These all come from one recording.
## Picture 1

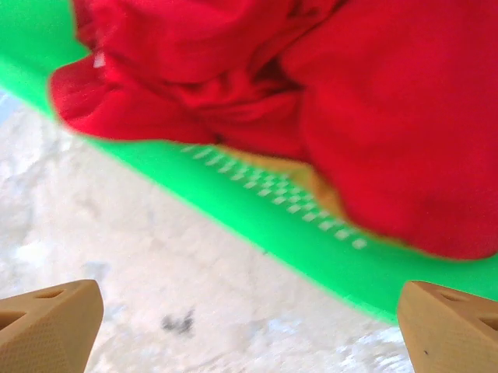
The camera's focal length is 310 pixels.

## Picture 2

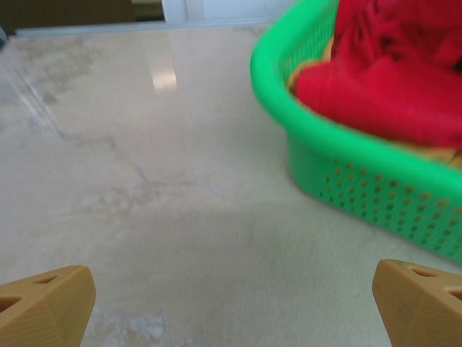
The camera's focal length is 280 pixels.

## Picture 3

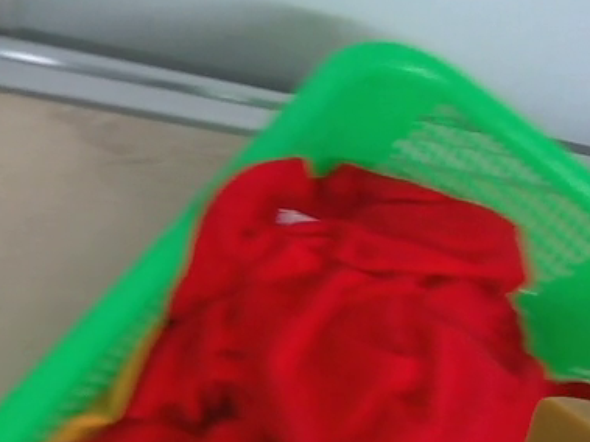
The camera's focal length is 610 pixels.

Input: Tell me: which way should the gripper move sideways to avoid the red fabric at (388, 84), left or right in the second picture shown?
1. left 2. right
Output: 1. left
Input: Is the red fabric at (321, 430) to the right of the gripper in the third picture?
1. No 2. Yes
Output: 2. Yes
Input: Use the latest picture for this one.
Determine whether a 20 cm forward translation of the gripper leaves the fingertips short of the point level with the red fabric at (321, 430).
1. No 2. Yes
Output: 1. No
